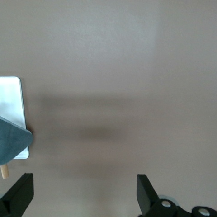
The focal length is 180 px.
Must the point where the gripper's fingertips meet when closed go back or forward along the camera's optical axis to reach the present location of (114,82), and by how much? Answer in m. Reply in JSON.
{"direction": "forward", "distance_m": 0.311}

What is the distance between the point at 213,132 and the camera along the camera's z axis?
0.536 meters

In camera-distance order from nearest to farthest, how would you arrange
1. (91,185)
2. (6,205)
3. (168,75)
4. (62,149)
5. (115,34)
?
(6,205) < (115,34) < (168,75) < (62,149) < (91,185)

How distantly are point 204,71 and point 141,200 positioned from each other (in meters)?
0.455

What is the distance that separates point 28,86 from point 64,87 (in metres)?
0.097

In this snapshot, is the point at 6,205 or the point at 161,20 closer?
the point at 6,205

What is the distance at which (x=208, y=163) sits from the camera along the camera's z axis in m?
0.564

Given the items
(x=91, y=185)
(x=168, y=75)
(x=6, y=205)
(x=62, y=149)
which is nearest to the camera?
(x=6, y=205)

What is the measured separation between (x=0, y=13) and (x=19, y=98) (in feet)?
0.688

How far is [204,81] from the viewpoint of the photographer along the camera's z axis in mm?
494

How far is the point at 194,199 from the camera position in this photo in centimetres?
59.6

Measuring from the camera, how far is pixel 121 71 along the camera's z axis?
0.468 m

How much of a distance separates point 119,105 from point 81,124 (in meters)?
0.123

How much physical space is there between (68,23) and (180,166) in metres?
0.524

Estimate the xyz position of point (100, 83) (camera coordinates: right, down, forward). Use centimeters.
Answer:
(-2.3, -6.6, 47.2)

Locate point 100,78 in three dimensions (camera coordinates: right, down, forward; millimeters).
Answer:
(-21, -79, 469)

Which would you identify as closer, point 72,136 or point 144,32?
point 144,32

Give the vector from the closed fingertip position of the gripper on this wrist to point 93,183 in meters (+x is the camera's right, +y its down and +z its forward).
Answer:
(-0.026, 0.174, 0.388)

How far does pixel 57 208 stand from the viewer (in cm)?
56.5

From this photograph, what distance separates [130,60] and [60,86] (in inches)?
7.76

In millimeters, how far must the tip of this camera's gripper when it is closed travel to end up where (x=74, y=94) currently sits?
335

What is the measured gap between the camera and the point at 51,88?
1.522ft

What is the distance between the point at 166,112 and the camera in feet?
1.668

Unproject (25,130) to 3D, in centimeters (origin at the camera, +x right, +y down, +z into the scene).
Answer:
(-22.0, 5.8, 44.9)

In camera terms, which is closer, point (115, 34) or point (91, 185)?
point (115, 34)

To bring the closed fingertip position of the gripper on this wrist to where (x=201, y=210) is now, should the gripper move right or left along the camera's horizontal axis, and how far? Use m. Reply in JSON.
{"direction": "right", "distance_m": 0.072}

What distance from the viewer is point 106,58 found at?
457mm
